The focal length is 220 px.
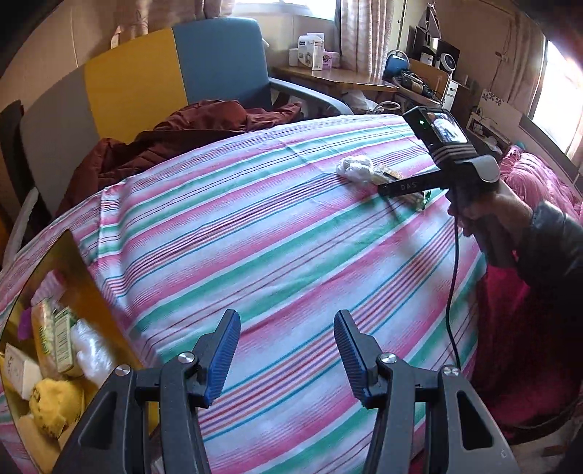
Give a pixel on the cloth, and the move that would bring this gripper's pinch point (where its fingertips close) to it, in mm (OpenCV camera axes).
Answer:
[254, 237], offset (-36, -55, 127)

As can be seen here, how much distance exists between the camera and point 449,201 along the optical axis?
1.049 ft

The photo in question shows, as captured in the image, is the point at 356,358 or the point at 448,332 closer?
the point at 356,358

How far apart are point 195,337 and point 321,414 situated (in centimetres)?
12.9

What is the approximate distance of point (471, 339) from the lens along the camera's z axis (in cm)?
17.8

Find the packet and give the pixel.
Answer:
(411,198)

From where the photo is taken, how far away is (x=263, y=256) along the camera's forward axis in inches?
9.49

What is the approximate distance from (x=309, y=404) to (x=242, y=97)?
1.02 m

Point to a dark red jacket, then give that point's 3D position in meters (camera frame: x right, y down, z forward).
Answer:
(190,127), at (-0.229, -0.302, 0.436)

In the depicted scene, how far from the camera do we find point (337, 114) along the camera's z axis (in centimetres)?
60.9

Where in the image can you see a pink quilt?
(539, 182)

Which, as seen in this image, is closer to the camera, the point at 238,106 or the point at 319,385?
the point at 319,385

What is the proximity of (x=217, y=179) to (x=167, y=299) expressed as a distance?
0.654 ft

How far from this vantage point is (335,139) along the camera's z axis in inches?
16.37

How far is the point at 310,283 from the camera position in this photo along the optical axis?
22.3cm

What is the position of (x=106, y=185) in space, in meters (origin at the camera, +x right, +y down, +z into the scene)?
(-0.411, -0.158, 0.374)

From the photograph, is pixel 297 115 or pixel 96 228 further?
pixel 297 115

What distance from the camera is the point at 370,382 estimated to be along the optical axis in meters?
0.07

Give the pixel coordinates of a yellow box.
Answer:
(87, 291)

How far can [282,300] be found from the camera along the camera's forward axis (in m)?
0.21

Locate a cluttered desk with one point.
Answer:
[346,78]

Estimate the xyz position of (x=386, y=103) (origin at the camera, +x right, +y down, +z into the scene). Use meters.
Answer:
(0.489, -0.740, 0.836)

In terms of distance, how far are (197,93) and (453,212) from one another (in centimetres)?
91.8
